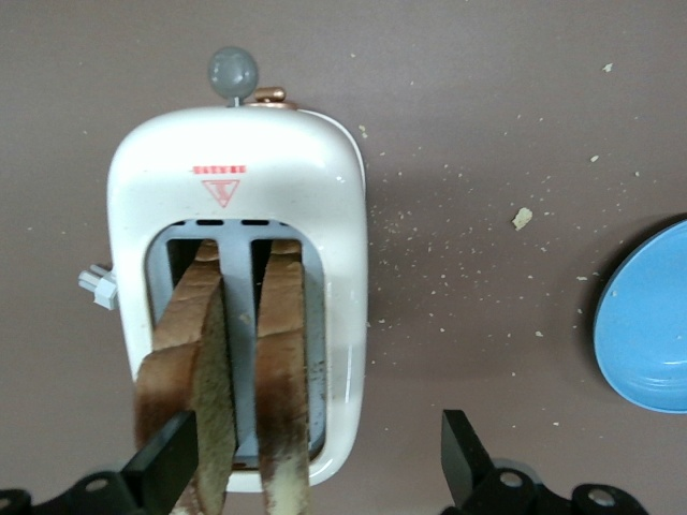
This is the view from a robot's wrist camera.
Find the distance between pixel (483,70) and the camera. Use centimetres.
32.4 centimetres
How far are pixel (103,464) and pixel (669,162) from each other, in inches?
24.3 inches
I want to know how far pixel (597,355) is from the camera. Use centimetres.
37.6 centimetres
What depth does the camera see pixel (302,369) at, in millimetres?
152 millimetres
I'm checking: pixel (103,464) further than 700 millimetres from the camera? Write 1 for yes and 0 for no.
0
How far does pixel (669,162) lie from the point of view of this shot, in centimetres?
34.7 centimetres
